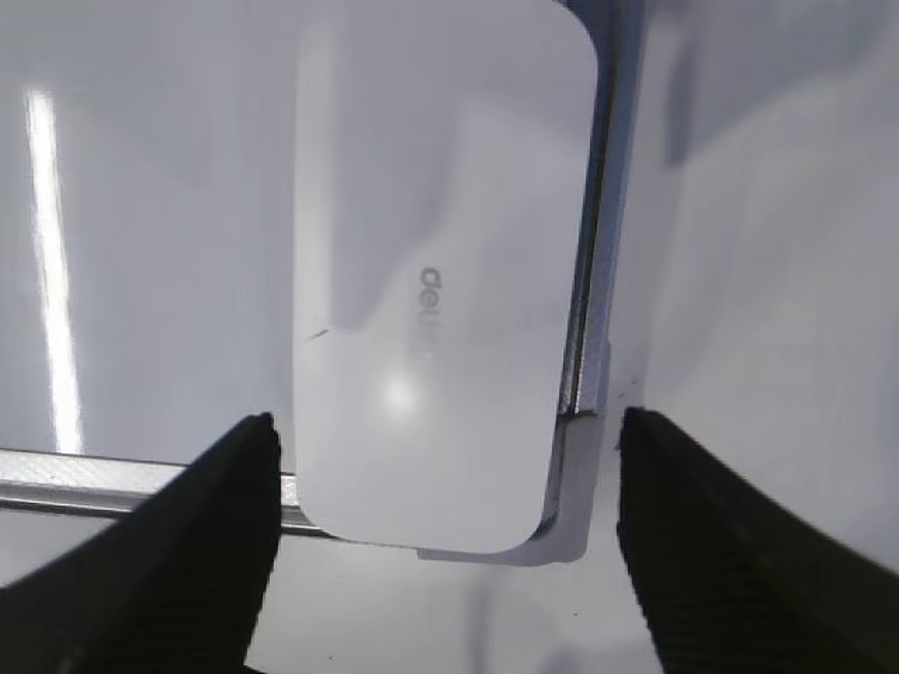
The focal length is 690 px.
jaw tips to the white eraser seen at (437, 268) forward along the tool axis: 4.0 centimeters
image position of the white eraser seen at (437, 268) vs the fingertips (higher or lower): higher
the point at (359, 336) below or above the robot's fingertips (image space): above
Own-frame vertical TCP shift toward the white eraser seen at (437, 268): up
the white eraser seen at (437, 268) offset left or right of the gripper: left: 0.1 centimeters
